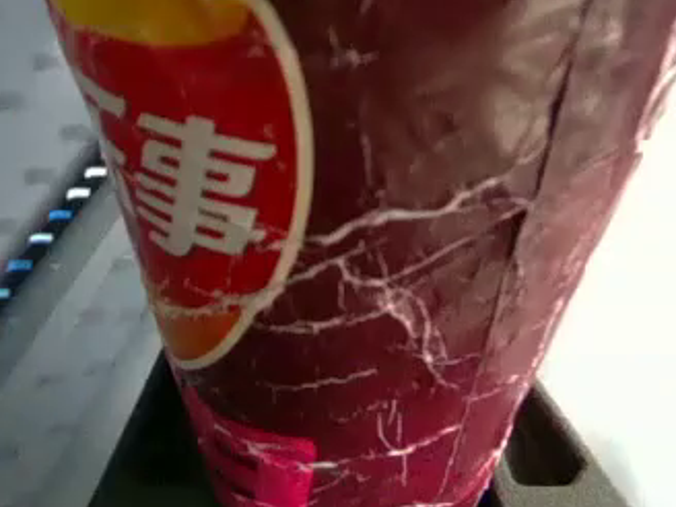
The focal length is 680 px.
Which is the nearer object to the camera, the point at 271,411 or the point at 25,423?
the point at 271,411

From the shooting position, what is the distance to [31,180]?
0.637 ft

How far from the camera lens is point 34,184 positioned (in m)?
0.20

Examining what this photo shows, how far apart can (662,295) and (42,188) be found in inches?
9.92

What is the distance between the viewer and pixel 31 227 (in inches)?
7.74

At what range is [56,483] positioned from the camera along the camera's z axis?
0.20 metres

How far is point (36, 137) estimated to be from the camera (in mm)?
194

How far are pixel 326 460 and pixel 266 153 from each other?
0.104 ft

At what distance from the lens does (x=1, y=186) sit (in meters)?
0.18

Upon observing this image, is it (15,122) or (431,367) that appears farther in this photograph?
(15,122)

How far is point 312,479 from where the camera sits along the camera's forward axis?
6.3cm

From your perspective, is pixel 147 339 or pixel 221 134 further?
pixel 147 339

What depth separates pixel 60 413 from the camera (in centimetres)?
20.4

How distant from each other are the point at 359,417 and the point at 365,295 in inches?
0.56

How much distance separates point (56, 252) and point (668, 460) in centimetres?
21.4

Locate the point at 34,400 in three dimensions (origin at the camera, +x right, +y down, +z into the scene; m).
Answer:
(-0.091, 0.044, 0.194)

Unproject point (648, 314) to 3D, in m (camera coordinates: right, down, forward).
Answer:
(0.128, 0.026, 0.294)

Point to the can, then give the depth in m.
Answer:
[404, 235], 0.046 m
